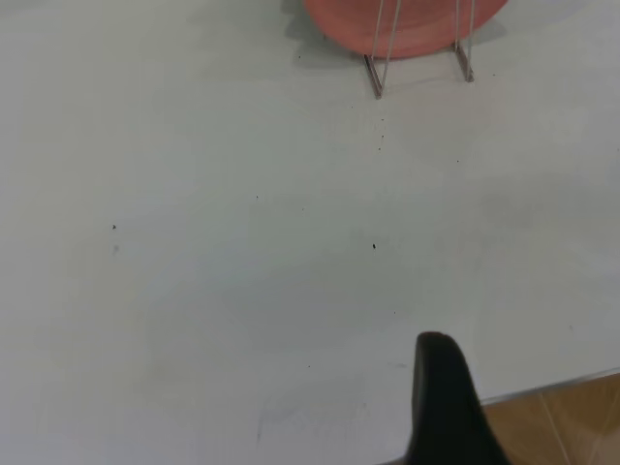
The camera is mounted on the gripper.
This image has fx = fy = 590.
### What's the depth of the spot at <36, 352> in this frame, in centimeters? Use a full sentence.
The camera is separated from the spot at <36, 352> by 45.8 centimeters.

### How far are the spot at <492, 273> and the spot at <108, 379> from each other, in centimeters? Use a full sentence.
The vector from the spot at <492, 273> to the spot at <108, 379> has a length of 30.2 centimeters.

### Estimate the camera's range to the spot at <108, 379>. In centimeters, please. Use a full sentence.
The distance from the camera to the spot at <108, 379> is 44.5 centimeters.

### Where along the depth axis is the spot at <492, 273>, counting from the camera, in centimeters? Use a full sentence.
From the lens, the spot at <492, 273> is about 46.2 centimeters away.

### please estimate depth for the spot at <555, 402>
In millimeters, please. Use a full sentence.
The z-distance from the camera to the spot at <555, 402> is 420 millimeters.

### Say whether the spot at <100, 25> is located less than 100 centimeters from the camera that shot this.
yep

